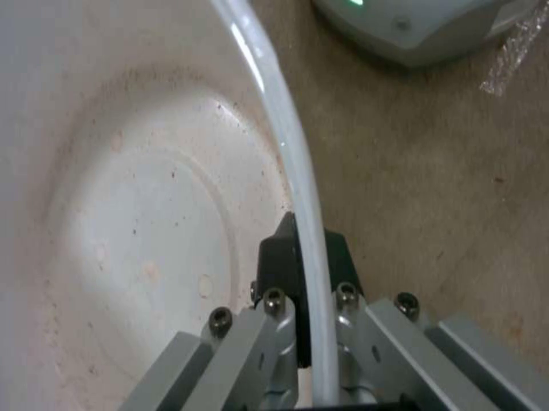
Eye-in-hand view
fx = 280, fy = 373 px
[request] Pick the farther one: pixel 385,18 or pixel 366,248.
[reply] Pixel 366,248.
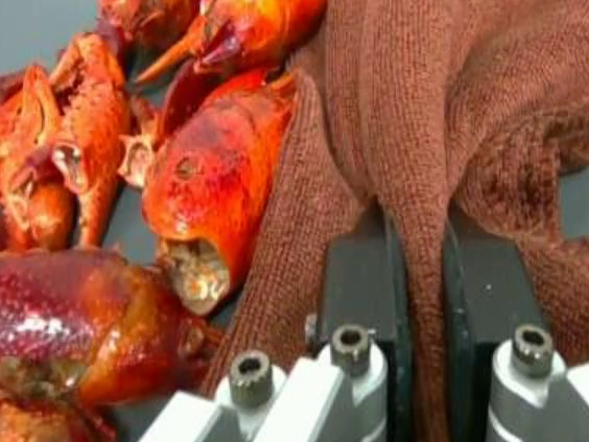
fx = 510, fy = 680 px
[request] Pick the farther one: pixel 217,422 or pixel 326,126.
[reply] Pixel 326,126.
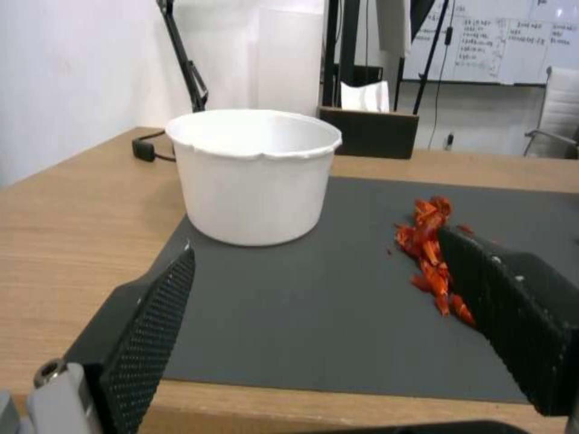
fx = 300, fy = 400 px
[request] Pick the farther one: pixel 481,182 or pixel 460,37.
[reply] Pixel 460,37.
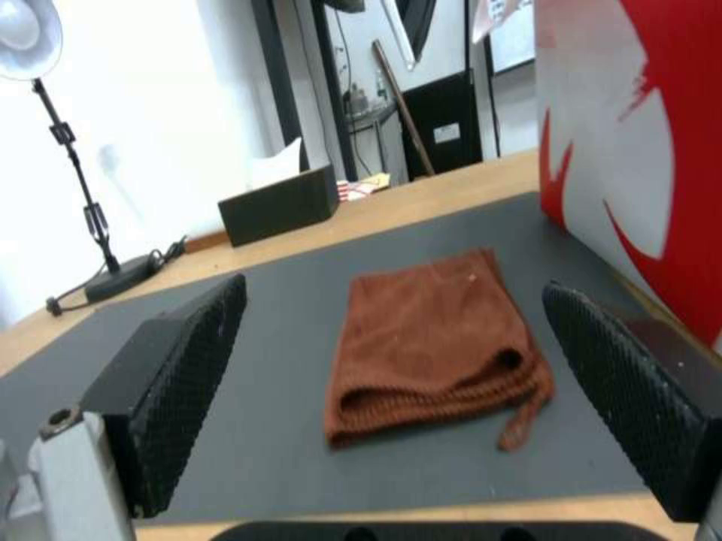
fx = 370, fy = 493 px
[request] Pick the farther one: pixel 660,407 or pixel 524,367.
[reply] Pixel 524,367.
